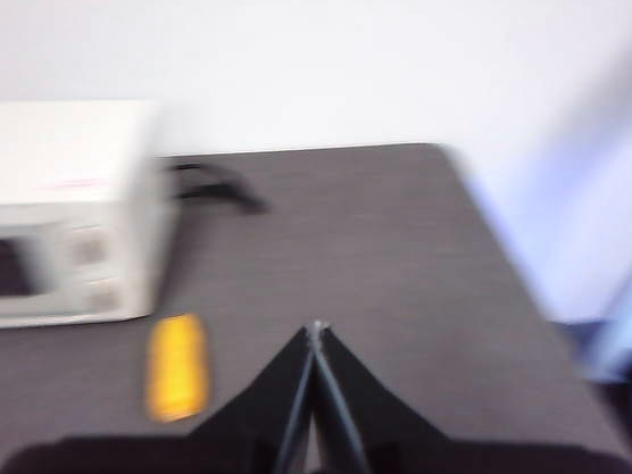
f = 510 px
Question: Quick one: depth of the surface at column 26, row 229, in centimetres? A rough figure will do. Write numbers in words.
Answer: fifty-one centimetres

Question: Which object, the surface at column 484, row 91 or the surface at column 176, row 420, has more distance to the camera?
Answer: the surface at column 484, row 91

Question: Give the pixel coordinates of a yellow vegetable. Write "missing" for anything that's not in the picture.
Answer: column 177, row 365

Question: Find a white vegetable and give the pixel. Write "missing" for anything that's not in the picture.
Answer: missing

